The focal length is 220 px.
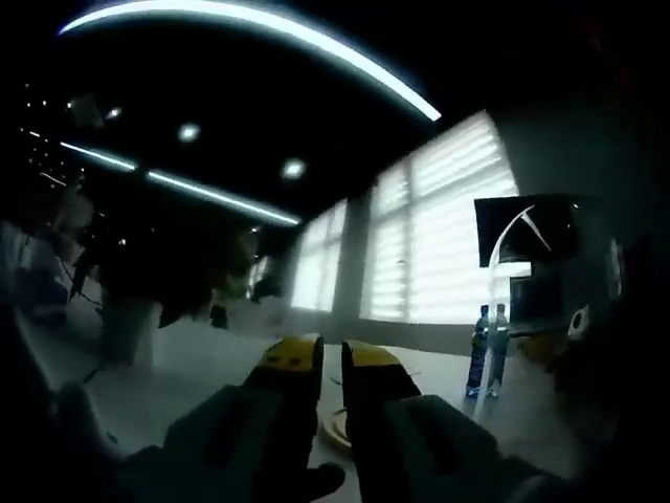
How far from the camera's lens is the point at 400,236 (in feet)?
7.412

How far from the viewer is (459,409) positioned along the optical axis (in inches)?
11.20

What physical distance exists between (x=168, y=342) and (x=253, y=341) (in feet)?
1.490

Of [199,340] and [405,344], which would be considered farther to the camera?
[405,344]

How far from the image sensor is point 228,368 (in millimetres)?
397

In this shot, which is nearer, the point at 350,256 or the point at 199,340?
the point at 199,340

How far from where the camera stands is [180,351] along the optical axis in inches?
14.91

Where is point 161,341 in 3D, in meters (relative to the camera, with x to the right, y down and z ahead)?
(-0.458, 0.252, 0.385)

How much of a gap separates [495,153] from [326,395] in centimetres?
204.6

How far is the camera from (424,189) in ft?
7.025

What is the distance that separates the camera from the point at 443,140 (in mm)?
2047

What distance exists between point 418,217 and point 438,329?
111.2 centimetres

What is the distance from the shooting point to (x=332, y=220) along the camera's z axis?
3.727 meters

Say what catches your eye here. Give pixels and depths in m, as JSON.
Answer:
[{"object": "pale tabletop", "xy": [199, 367], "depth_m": 0.337}]

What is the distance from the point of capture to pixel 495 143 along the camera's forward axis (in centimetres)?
145.0

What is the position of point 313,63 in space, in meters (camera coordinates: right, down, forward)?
(-0.260, -1.748, 1.625)

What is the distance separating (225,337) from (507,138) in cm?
234.2

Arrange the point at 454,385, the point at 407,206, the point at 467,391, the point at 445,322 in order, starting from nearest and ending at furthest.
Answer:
the point at 467,391, the point at 454,385, the point at 445,322, the point at 407,206
